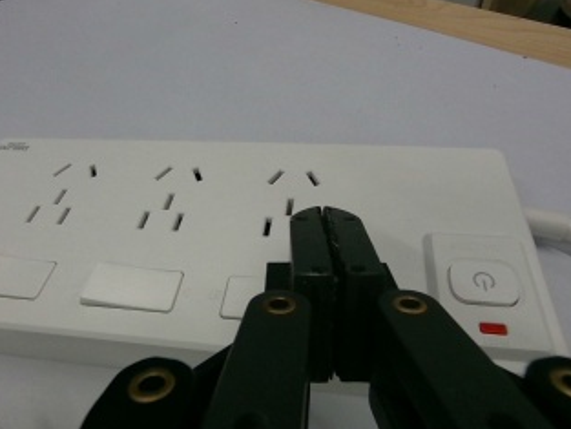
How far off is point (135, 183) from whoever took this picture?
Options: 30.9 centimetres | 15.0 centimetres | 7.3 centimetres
15.0 centimetres
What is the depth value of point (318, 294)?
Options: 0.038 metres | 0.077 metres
0.077 metres
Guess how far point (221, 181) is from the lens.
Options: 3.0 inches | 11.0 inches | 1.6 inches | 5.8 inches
5.8 inches
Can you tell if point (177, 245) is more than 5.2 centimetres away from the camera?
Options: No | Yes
Yes
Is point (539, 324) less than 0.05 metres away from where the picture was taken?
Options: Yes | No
No
